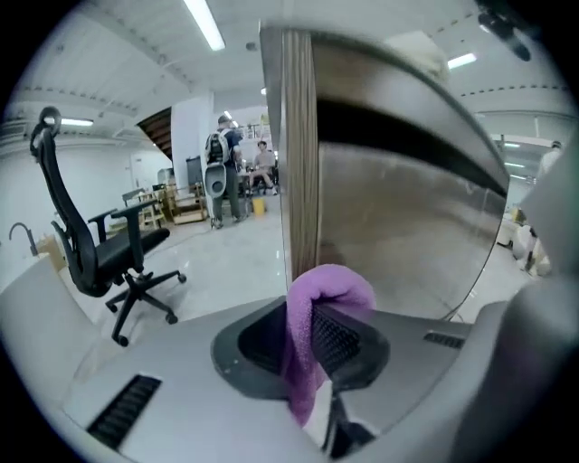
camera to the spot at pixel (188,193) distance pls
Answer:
Close to 96.7 in.
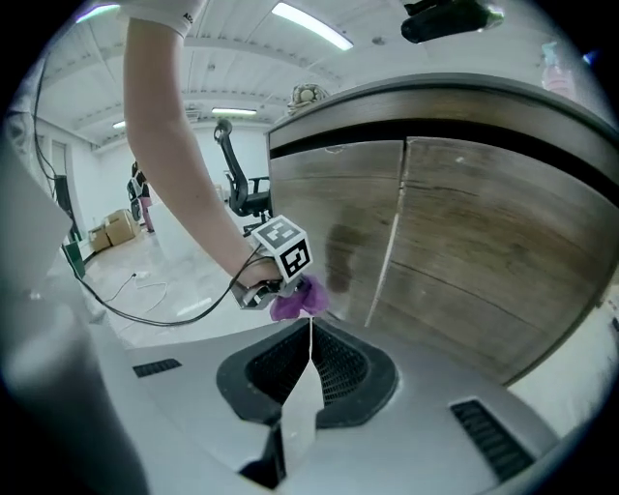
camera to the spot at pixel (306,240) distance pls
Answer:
Close to 9.2 in.
